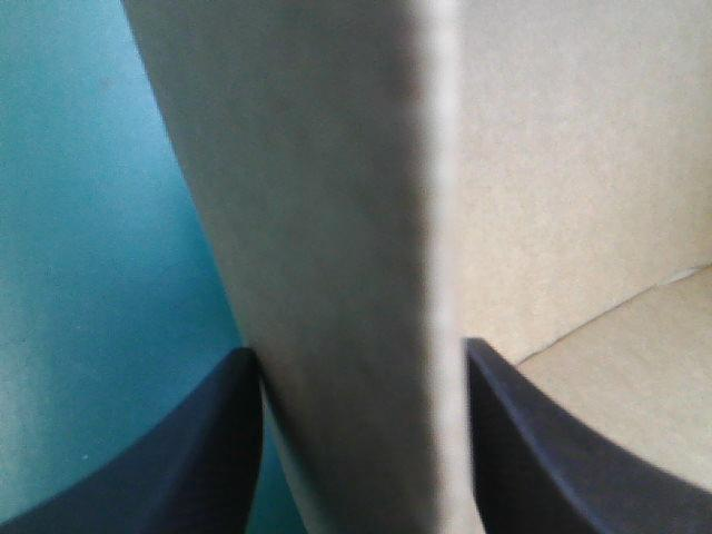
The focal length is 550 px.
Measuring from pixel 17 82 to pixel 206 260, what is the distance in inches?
4.47

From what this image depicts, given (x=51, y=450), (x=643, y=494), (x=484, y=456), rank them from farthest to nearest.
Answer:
(x=51, y=450)
(x=484, y=456)
(x=643, y=494)

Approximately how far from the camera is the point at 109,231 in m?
0.257

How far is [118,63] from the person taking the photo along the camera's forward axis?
0.259 m

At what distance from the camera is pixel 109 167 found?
0.257 m

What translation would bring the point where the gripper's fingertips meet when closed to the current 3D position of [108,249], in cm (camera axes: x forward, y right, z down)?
(13.6, -11.4, -2.7)

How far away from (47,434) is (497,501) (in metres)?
0.225

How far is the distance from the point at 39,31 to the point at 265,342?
0.218m

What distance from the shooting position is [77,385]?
25.1 cm

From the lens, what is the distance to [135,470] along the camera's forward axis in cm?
7.4

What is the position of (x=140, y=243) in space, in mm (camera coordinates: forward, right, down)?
(261, -99, 2)

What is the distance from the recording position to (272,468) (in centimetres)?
27.7

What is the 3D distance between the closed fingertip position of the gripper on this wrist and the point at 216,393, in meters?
0.036

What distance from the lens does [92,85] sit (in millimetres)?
256

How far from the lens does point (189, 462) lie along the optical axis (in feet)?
0.247

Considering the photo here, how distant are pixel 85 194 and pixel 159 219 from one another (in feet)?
0.111

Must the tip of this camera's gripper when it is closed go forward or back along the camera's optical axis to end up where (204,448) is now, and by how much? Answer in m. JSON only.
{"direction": "back", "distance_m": 0.040}

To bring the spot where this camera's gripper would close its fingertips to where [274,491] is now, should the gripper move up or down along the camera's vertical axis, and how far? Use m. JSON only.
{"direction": "down", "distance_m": 0.094}

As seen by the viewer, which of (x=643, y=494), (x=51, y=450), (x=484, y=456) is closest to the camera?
(x=643, y=494)

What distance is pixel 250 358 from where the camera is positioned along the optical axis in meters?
0.110

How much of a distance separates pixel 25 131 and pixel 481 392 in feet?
0.776

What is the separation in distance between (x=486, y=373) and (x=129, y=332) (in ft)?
0.673

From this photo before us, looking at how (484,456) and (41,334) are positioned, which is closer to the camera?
(484,456)

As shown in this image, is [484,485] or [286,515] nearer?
[484,485]

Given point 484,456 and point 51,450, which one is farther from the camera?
point 51,450

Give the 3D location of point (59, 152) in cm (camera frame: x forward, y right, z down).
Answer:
(25.1, -13.2, -3.9)

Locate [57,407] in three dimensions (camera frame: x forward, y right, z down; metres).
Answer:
(0.249, -0.132, 0.075)
